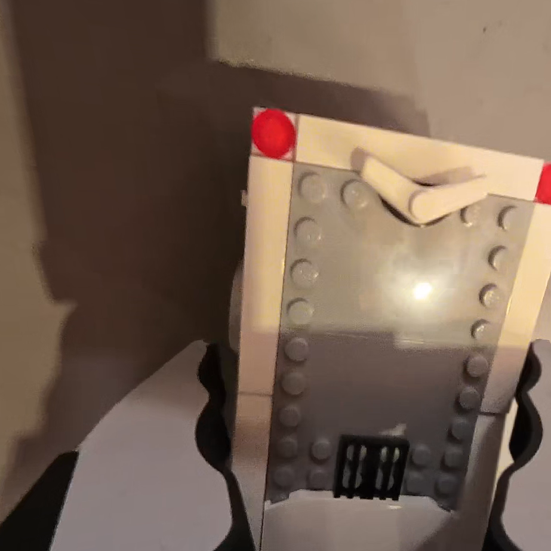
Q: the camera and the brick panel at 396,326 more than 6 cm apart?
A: yes
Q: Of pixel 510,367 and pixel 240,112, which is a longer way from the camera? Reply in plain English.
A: As for pixel 510,367 and pixel 240,112, the farther away is pixel 240,112.
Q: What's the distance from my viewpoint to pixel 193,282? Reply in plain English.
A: Pixel 193,282 sits 17.6 cm from the camera.
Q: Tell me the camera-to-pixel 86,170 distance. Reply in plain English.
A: From the lens, pixel 86,170 is about 16.7 cm away.
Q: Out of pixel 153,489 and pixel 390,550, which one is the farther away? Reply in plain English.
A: Of pixel 153,489 and pixel 390,550, the one farther from the camera is pixel 390,550.
